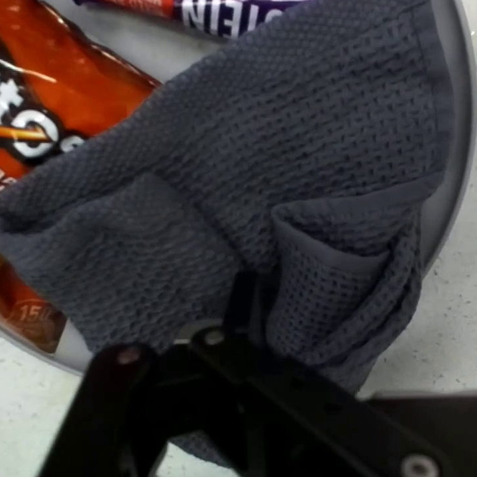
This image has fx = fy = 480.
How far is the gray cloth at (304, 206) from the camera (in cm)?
18.2
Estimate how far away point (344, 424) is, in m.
0.078
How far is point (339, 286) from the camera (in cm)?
19.1
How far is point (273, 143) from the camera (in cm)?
18.2
